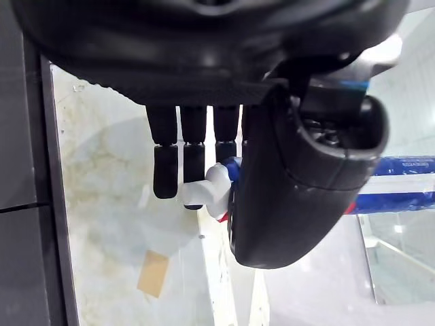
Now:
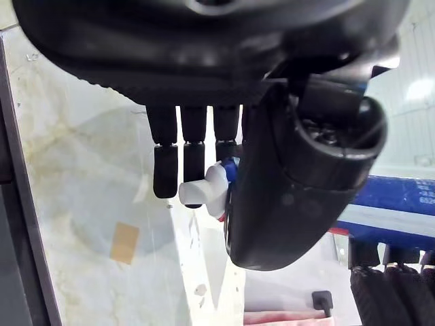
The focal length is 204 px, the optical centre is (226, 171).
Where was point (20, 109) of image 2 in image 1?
[63, 136]
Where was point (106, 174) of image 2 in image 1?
[140, 200]
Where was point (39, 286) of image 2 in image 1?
[64, 314]
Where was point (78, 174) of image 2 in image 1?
[113, 199]
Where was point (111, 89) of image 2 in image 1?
hidden
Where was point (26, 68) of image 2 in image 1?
[72, 98]
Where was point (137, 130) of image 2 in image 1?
hidden
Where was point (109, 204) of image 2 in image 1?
[141, 230]
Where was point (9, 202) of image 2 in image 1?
[44, 224]
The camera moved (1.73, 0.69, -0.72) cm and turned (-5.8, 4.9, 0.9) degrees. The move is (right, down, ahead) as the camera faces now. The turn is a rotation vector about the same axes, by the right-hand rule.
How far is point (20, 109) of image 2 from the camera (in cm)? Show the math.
In image 1: (63, 136)
Lens distortion: small
With the camera's turn undone = (63, 136) rotated by (5.8, -4.9, -0.9) degrees = (27, 114)
Disparity in x = 27 − 20 = 7 px, too small to triangulate
Depth by eye ≈ 21.2 cm
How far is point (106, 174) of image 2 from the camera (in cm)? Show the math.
In image 1: (140, 200)
Lens distortion: small
With the camera's turn undone = (140, 200) rotated by (5.8, -4.9, -0.9) degrees = (120, 181)
Disparity in x = 120 − 106 = 14 px
Pixels from centre = 120 − 226 = -106 px
Depth = (focal length × move right − pixels from centre × move ahead) ÷ disparity = (204 × 1.73 − (-106) × (-0.72)) ÷ 14 = (352.92 − 76.32) ÷ 14 = 276.6 ÷ 14 = 19.8 cm
